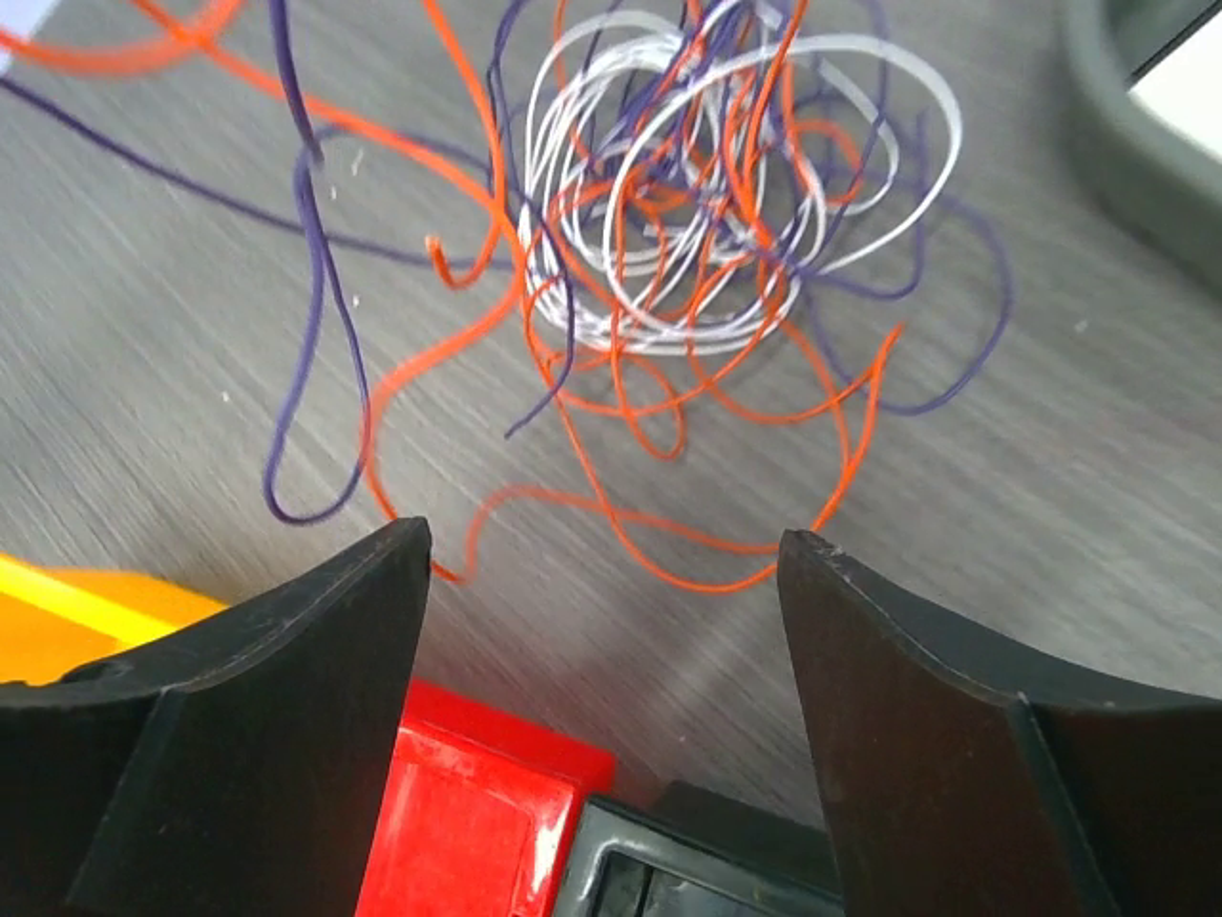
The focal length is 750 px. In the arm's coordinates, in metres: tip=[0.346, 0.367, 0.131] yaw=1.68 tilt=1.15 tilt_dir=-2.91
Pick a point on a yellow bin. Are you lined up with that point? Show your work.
Yellow bin: at (41, 600)
Going straight down, the gripper lands at: (695, 592)
Error right in the picture ≈ -0.187 m
Error up in the picture ≈ -0.006 m
Picture right, in the arm's axes = (cos(yaw), sin(yaw)) = (cos(1.68), sin(1.68)) = (-0.109, 0.994)
Picture up, in the arm's axes = (-sin(yaw), cos(yaw)) = (-0.994, -0.109)
Move = error right × picture right + error up × picture up = -0.187 × (-0.109, 0.994) + (-0.006) × (-0.994, -0.109) = (0.026, -0.185) m
New position = tip + move = (0.346, 0.367) + (0.026, -0.185) = (0.372, 0.182) m
Distance to move = √(0.026² + (-0.185)²) = 0.187 m
Lined up (within 0.02 m)? 0.187 ≥ 0.02, so no
